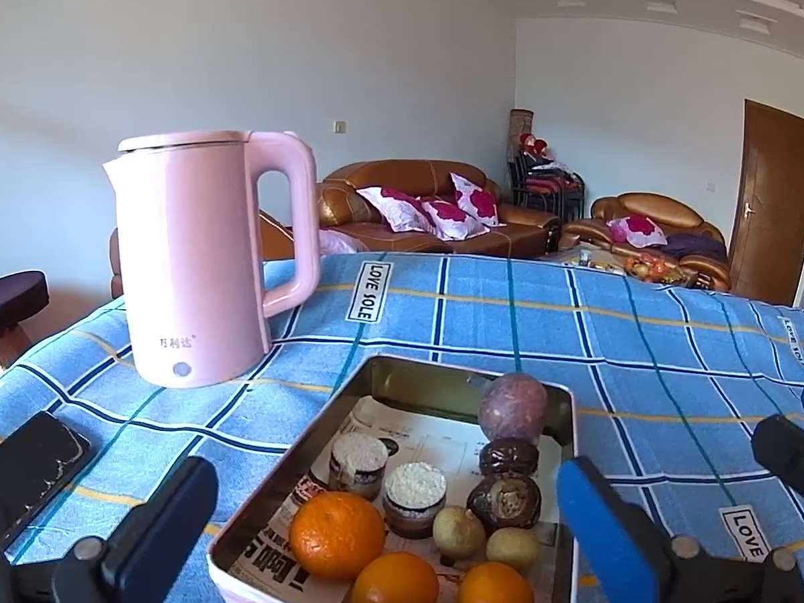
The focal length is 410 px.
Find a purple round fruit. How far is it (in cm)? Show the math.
Position in the image: (514, 400)
Edges: (510, 438), (514, 372)
Size in the image = √((514 - 510)² + (438 - 372)²) = 66 px
True size ≈ 4.0 cm
Depth = focal length × true size / size in the image = 410 × 4.0 / 66 = 24.8 cm
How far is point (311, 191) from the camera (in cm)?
33.4
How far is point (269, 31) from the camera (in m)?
1.890
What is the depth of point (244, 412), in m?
0.301
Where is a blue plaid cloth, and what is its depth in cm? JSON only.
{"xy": [674, 376], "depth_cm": 34.5}
